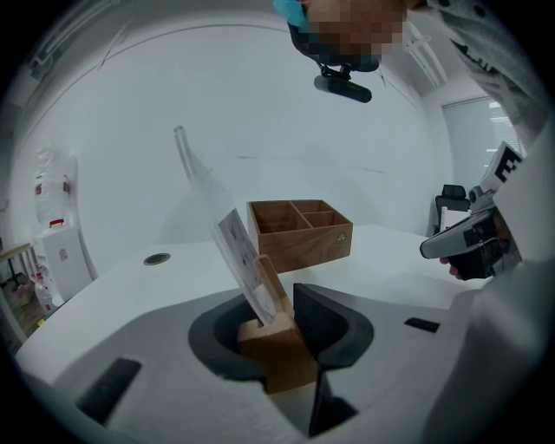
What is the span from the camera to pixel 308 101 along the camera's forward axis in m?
0.572

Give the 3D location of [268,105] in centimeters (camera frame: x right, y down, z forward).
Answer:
(-5.0, -57.8, 52.4)

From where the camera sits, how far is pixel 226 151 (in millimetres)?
514

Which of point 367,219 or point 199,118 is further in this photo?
point 367,219

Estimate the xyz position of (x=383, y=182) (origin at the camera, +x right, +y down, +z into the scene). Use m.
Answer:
(0.801, -0.297, 0.819)

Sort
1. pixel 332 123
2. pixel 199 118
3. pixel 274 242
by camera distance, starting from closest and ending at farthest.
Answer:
pixel 274 242 → pixel 199 118 → pixel 332 123

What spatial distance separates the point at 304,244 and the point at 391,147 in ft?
4.126

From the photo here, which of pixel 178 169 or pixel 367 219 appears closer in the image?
pixel 178 169

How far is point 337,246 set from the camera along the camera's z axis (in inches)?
10.04

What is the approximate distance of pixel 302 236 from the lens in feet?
0.721

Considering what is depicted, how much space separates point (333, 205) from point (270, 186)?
1.236 feet

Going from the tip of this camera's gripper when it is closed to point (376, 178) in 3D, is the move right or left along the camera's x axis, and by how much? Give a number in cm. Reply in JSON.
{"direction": "right", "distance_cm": 70.0}

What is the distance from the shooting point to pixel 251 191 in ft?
1.877

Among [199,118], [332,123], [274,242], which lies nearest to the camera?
[274,242]

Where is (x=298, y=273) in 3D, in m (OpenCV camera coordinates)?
(0.036, 0.094, 0.224)

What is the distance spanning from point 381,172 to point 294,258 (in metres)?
1.040

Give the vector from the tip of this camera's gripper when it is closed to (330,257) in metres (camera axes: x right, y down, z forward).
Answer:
(0.101, 0.021, 0.146)

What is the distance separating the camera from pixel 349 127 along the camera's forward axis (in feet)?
2.190

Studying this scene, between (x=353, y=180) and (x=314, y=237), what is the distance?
0.699 metres

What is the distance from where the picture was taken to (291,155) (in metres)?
0.600

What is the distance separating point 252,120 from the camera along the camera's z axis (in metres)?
0.520

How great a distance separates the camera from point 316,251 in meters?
0.237

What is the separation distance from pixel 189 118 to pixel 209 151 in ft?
0.664

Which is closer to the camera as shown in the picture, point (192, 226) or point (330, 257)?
point (330, 257)

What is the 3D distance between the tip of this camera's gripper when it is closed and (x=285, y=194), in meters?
0.543

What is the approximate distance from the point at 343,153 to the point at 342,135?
0.384ft
